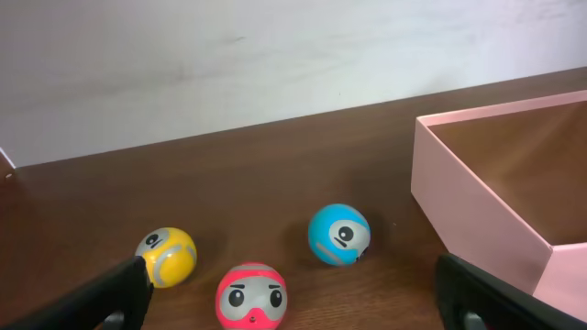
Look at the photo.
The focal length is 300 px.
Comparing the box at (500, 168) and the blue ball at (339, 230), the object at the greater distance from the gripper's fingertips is the box.
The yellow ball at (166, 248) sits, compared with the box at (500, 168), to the left in the photo.
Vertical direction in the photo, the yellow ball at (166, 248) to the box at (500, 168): up.
